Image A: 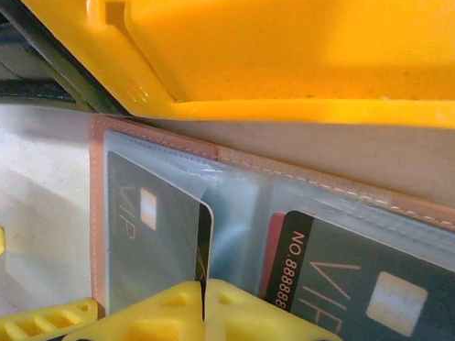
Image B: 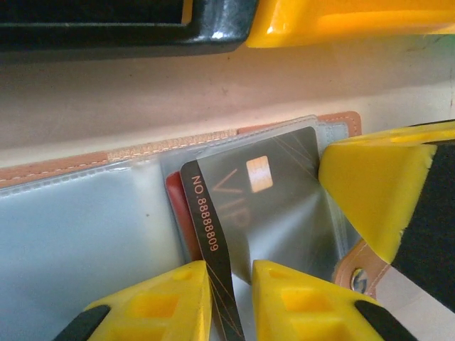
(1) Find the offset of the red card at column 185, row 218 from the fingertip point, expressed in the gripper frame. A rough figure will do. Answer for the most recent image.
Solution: Left: 0.01 meters, up: 0.02 meters, forward: 0.00 meters.
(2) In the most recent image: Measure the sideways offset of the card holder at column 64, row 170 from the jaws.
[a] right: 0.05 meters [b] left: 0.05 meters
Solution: b
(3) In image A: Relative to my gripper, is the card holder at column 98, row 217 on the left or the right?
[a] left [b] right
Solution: a
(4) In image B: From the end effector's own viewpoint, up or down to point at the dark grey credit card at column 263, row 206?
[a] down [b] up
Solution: b
